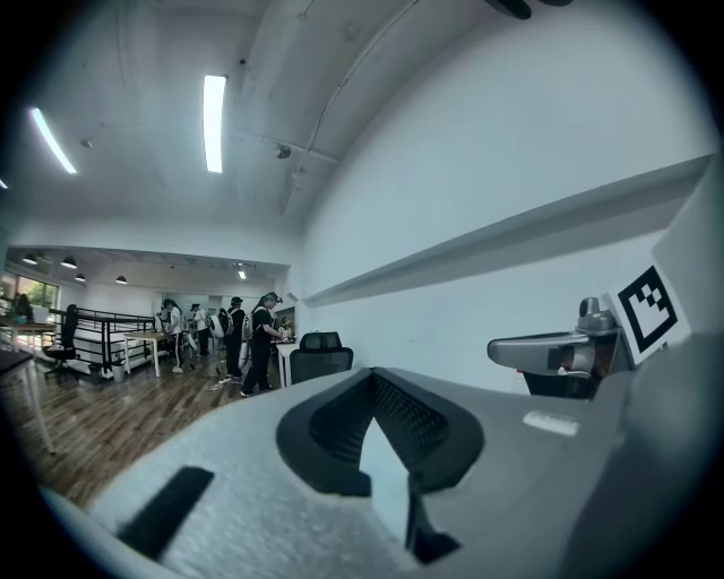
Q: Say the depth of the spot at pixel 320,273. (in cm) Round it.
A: 208
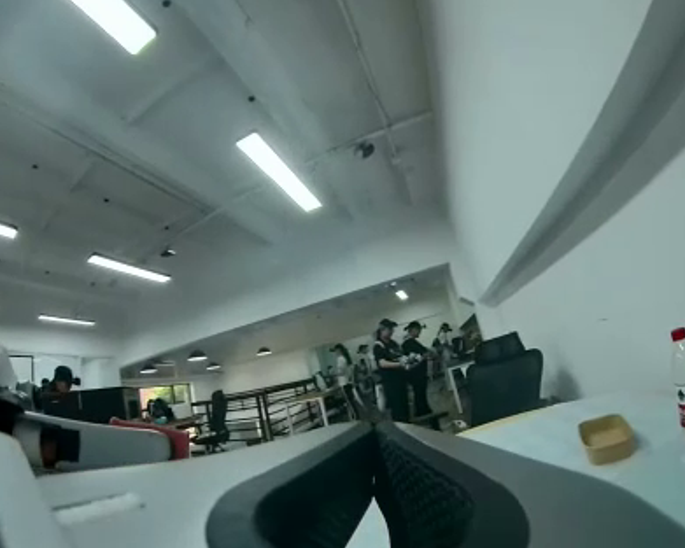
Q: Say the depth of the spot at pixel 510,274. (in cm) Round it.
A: 184
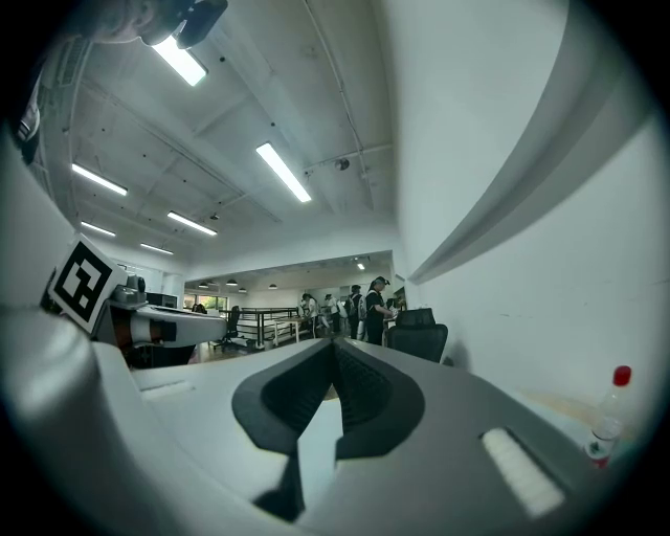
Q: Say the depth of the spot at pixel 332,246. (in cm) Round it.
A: 350
